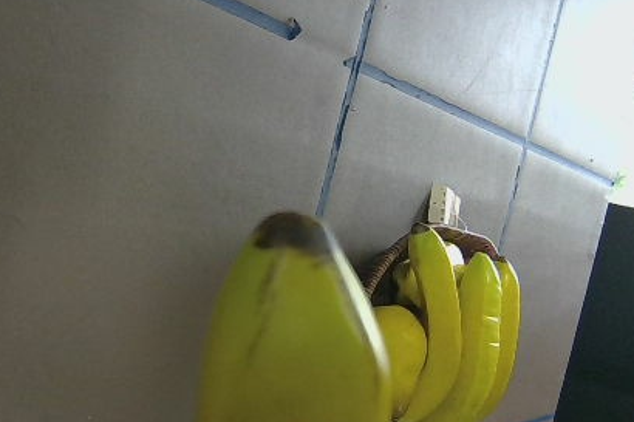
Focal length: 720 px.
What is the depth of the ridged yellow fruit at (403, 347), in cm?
61.7
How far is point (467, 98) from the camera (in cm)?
76.7
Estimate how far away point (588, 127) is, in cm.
105.3
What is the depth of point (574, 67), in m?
0.97
